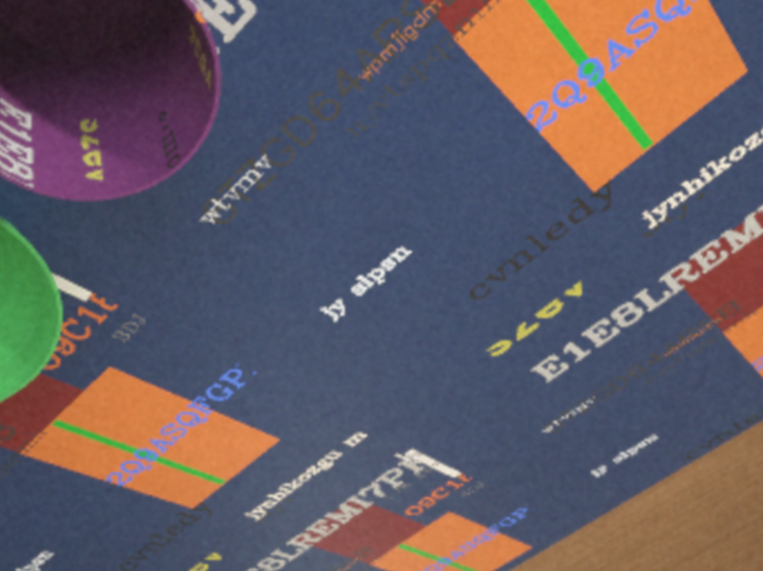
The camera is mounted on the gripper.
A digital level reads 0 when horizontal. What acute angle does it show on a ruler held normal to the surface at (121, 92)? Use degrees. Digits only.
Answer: 4
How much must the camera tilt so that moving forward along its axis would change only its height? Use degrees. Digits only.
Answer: 47
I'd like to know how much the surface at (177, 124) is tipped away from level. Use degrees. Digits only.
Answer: 88
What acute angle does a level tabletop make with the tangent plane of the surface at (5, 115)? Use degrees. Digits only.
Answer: 87
